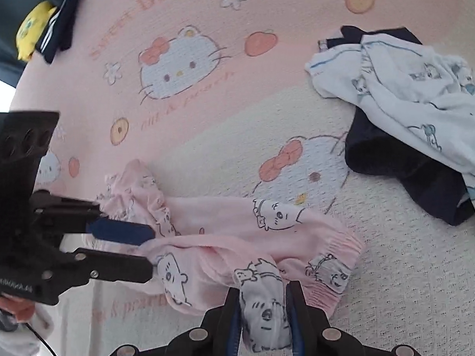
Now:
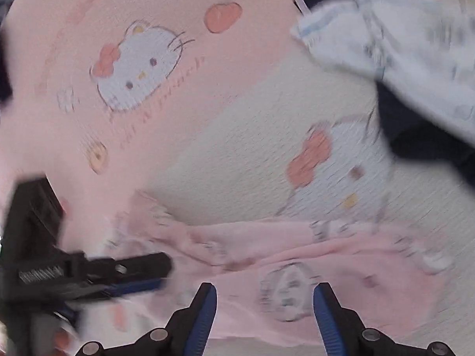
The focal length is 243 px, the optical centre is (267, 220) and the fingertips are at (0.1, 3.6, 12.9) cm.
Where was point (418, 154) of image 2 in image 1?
[372, 167]
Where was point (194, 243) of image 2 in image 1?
[160, 206]
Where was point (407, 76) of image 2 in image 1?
[379, 101]
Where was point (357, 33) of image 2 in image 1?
[352, 68]
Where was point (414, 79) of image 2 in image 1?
[384, 103]
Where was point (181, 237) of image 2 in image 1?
[153, 200]
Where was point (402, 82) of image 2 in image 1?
[375, 106]
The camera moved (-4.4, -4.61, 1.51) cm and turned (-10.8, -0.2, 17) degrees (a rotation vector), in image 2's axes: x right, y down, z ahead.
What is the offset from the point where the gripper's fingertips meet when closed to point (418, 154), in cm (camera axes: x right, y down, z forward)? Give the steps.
Match in image 1: (372, 167)
Lens distortion: significant, but it mostly cancels in the depth
Corrected for the turn = (372, 167) rotated by (10.8, 0.2, -17) degrees = (352, 85)
Disparity in y = 85 − 154 = -69 px
Pixels from centre = 85 − 220 = -135 px
Depth = (focal length × move down − pixels from centre × move ahead) ÷ disparity = (243 × (-4.61) − (-135) × 1.51) ÷ (-69) = (-1120.23 − (-203.85)) ÷ (-69) = -916.38 ÷ (-69) = 13.3 cm
Right of the camera ≈ 9.9 cm
Down from the camera ≈ -4.4 cm
Offset = (right, down, depth) − fingertips = (9.9, -4.4, 13.3) − (0.1, 3.6, 12.9) = (9.8, -8.0, 0.4) cm
Is that point where the fingertips would close? no
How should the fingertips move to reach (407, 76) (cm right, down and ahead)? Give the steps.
Match in image 1: (379, 101)
Lens distortion: too large to triangulate
Depth by eye ≈ 12.7 cm
Right of the camera ≈ 9.8 cm
Down from the camera ≈ -10.2 cm
Offset = (right, down, depth) − fingertips = (9.8, -10.2, 12.7) − (0.1, 3.6, 12.9) = (9.7, -13.8, -0.2) cm
Is that point where the fingertips would close? no
